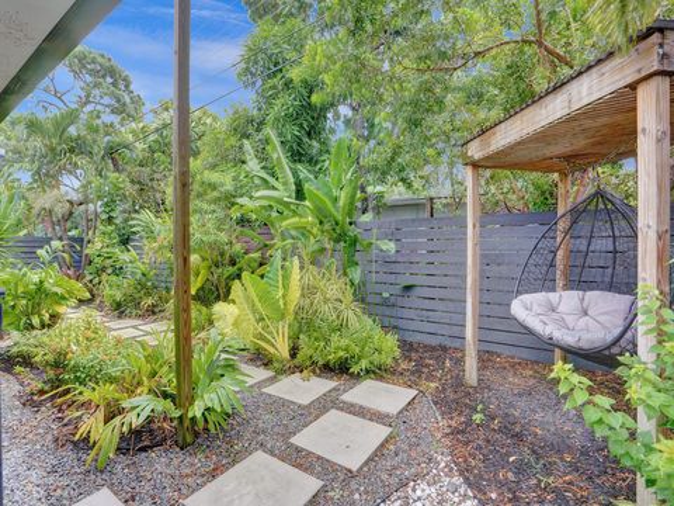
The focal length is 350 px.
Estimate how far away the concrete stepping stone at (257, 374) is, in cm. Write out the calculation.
Edges: (244, 373), (274, 373)
Real span ≈ 28.2 cm
Span in pixels = 274 - 244 = 30 px
Distance from the camera = focal length × real span / span in pixels = 350 × 28.2 / 30 = 329.0 cm
